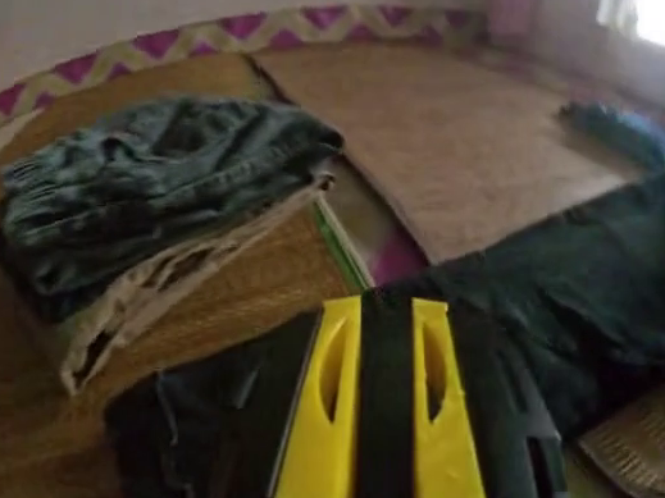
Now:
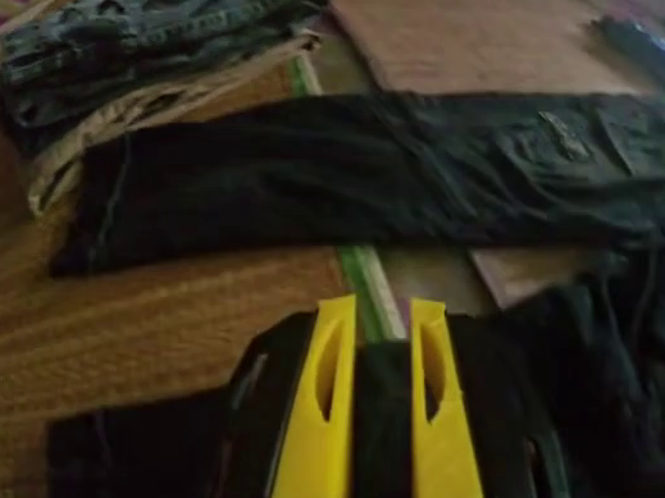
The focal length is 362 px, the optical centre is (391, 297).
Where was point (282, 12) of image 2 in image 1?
[302, 157]
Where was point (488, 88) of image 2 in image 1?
[498, 211]
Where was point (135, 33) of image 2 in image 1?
[162, 192]
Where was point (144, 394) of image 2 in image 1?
out of view
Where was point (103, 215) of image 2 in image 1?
[158, 400]
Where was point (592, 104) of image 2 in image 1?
[588, 205]
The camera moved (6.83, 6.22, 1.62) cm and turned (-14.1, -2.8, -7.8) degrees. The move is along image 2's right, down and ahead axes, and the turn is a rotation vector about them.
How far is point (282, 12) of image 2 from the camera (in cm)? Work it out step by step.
Same point in image 1: (302, 157)
Lens distortion: too large to triangulate
Estimated depth ≈ 32.2 cm
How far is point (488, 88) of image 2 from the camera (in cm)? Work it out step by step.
Same point in image 1: (498, 211)
Lens distortion: too large to triangulate
Estimated depth ≈ 42.0 cm
